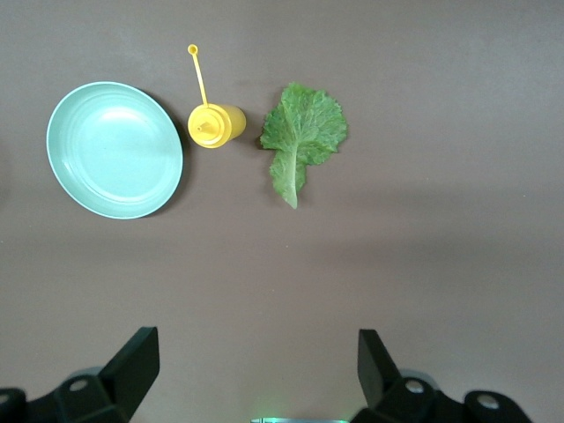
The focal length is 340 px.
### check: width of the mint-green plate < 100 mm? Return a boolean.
False

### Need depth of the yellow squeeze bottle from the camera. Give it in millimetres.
358

